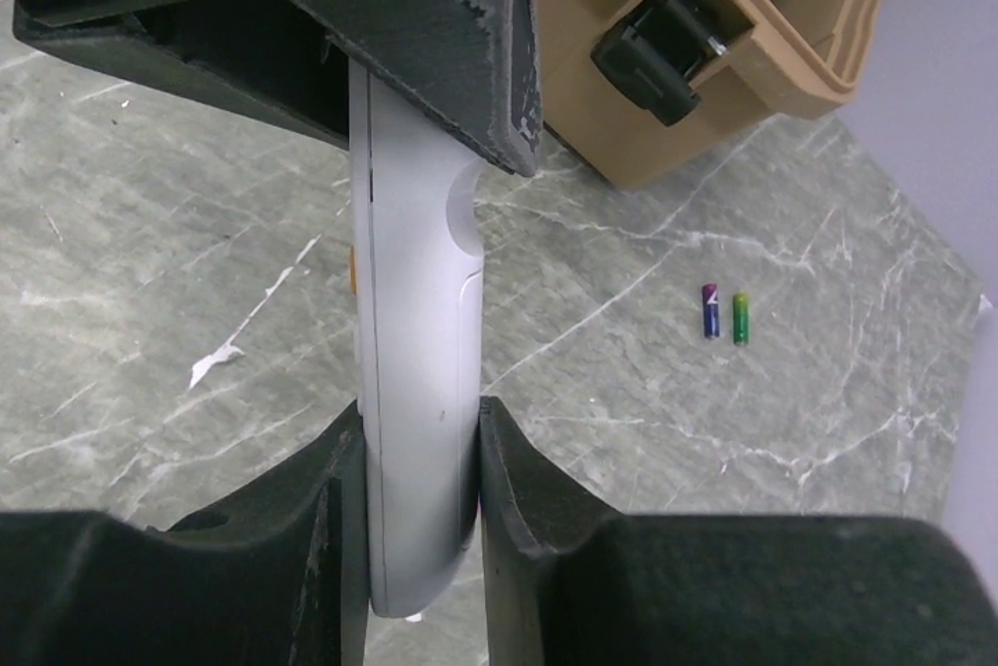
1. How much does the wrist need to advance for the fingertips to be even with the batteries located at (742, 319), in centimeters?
24.2
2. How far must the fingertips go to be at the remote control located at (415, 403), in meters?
0.041
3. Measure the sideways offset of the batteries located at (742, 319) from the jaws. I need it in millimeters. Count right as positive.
243
